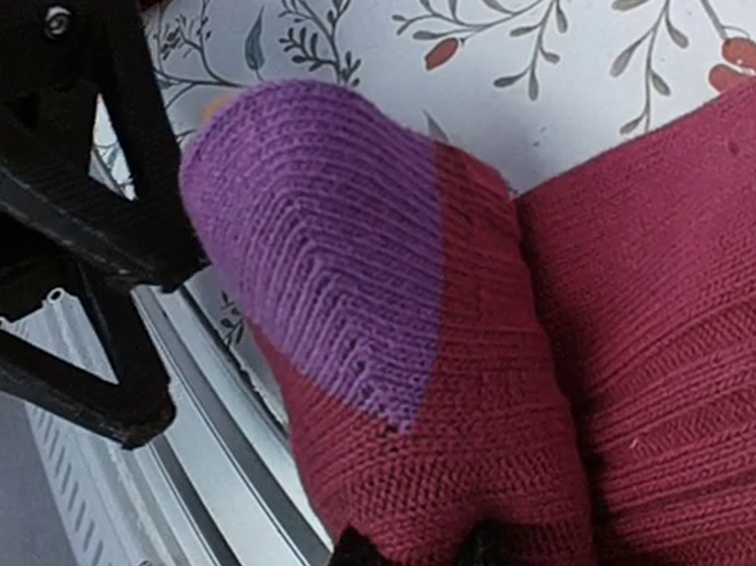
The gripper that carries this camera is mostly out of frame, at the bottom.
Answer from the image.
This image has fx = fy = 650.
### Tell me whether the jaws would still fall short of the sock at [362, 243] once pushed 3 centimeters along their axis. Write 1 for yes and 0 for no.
0

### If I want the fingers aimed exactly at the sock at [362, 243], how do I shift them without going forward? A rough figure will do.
left 1 centimeter, then up 5 centimeters

